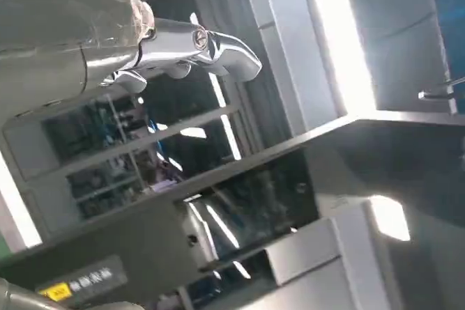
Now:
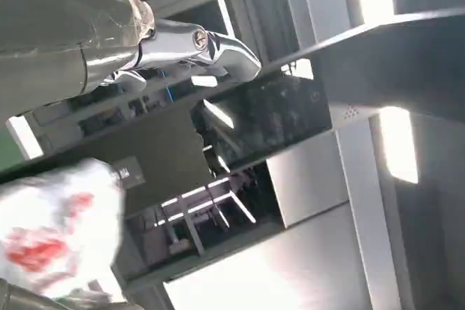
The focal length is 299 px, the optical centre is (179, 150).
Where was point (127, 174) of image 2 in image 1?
[109, 274]
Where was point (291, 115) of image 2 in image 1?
[278, 207]
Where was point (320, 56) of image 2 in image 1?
[307, 147]
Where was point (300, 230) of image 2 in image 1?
[295, 286]
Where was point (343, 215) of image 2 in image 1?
[336, 269]
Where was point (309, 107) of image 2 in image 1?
[297, 198]
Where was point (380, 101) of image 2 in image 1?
[367, 190]
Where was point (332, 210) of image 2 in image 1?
[325, 266]
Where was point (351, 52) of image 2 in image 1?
[335, 144]
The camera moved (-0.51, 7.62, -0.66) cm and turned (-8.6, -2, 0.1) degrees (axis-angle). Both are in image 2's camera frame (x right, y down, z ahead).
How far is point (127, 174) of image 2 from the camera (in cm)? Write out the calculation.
Same point in image 1: (109, 274)
Lens distortion: small
Corrected for the turn = (109, 274) rotated by (8.6, 2, -0.1) degrees = (123, 224)
Shift in y = 224 - 174 = 50 px
Pixels from centre = 224 - 150 = 74 px
Depth = (focal length * move down - pixels from centre * move ahead) / shift = (299 * 7.62 - 74 * (-0.66)) / 50 = (2278.38 - (-48.84)) / 50 = 2327.22 / 50 = 46.5 cm
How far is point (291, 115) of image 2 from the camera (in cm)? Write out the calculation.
Same point in image 1: (278, 207)
Lens distortion: small
Corrected for the turn = (278, 207) rotated by (8.6, 2, -0.1) degrees = (288, 162)
Shift in y = 162 - 115 = 47 px
Pixels from centre = 162 - 150 = 12 px
Depth = (focal length * move down - pixels from centre * move ahead) / shift = (299 * 7.62 - 12 * (-0.66)) / 47 = (2278.38 - (-7.92)) / 47 = 2286.3 / 47 = 48.6 cm
